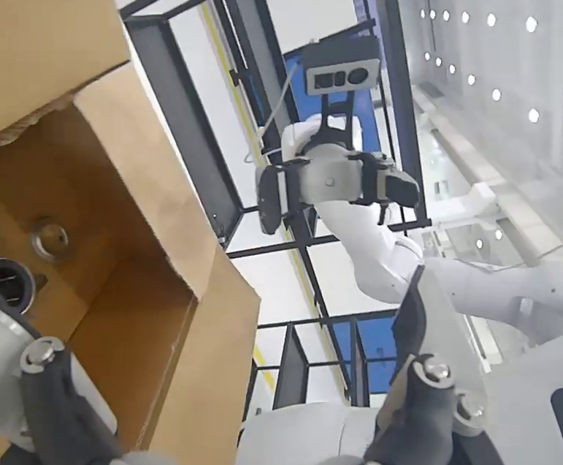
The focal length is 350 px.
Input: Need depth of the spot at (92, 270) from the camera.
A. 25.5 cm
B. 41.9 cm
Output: B. 41.9 cm
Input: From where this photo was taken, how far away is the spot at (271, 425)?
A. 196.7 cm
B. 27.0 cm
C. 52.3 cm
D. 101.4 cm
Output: C. 52.3 cm
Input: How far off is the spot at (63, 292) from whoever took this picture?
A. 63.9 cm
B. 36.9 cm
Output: B. 36.9 cm
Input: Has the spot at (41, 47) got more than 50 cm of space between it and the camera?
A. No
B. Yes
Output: A. No
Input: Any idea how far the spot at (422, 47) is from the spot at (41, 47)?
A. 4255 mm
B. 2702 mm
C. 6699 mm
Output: C. 6699 mm
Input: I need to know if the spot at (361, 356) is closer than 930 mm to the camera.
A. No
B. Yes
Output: A. No
